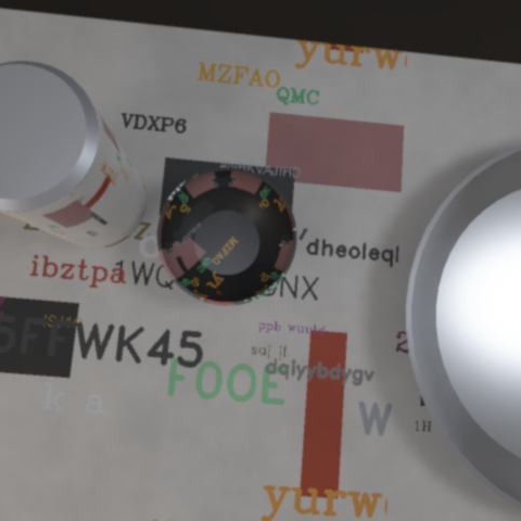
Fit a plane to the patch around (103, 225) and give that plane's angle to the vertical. About 0 degrees
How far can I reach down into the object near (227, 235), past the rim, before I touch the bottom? About 29 mm
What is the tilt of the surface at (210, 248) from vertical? About 90 degrees
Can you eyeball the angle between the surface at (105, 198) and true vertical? About 0 degrees
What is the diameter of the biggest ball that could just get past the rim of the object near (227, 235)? About 83 mm
